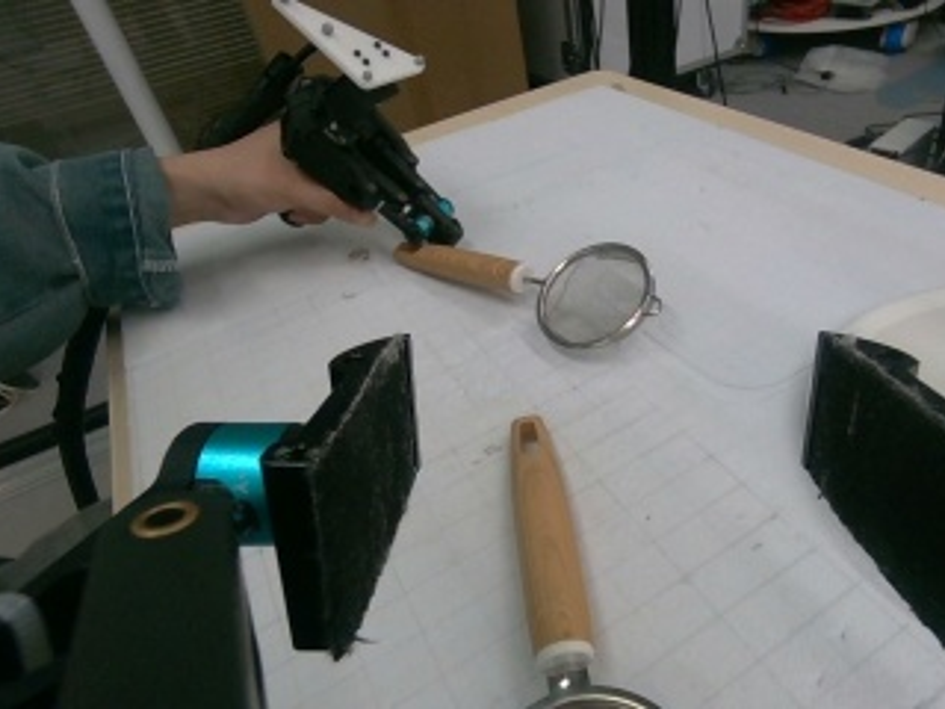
To grasp the handle at (553, 577), the gripper must open about 2.0 centimeters.
The estimated distance from the handle at (553, 577) to the small strainer at (595, 296) is 19.3 centimeters.
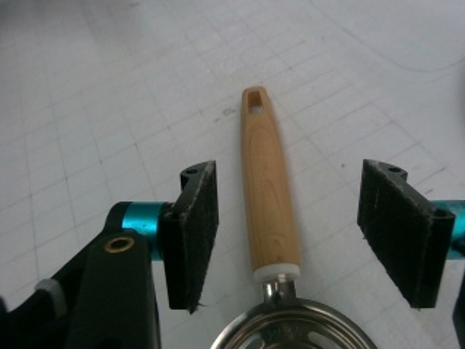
To grasp the wooden handle at (273, 234), the gripper must open about 2.2 centimeters.
